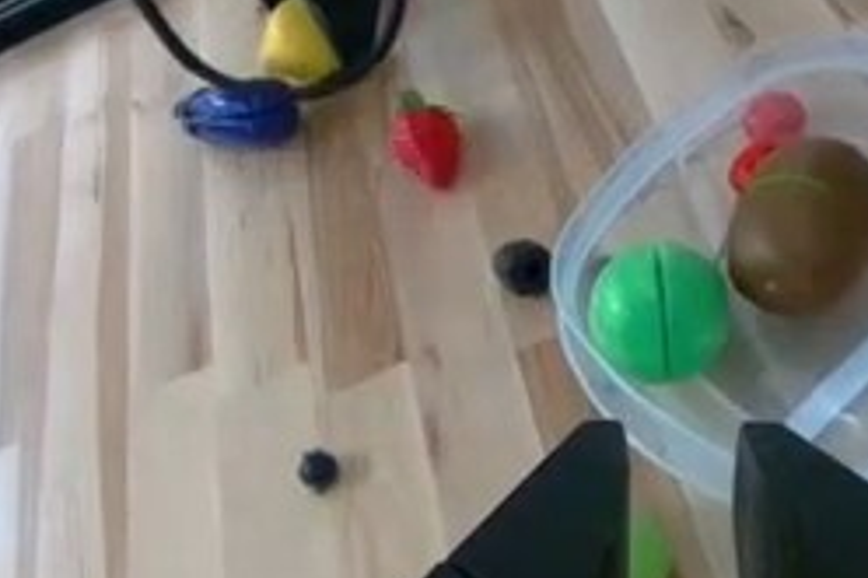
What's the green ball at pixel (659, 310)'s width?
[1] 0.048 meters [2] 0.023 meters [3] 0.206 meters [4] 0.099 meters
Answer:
[1]
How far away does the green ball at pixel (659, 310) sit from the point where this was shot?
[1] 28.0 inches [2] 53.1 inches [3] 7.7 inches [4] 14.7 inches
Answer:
[4]
